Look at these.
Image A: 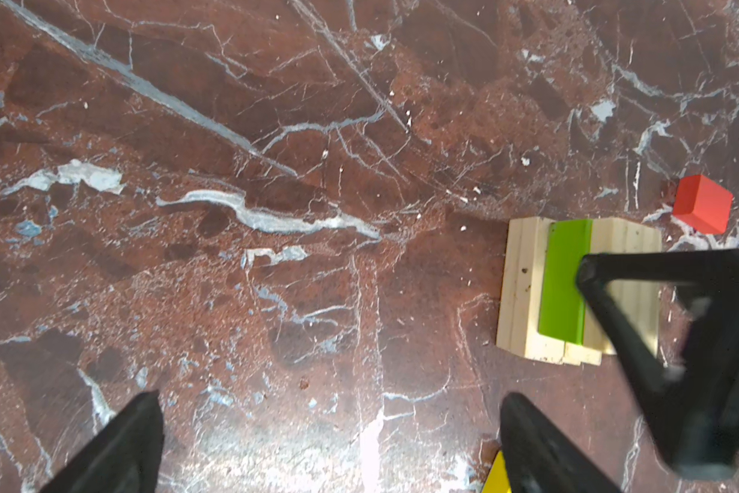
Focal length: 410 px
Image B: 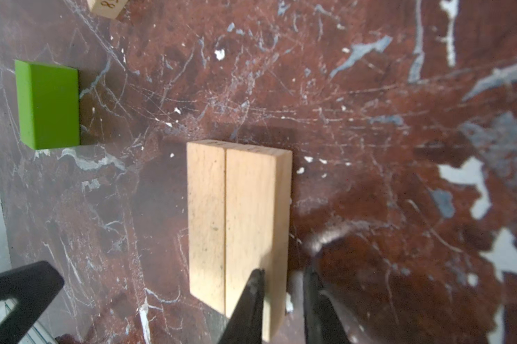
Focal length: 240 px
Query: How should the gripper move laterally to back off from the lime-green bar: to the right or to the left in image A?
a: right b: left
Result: b
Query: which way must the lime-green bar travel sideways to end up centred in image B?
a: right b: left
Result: a
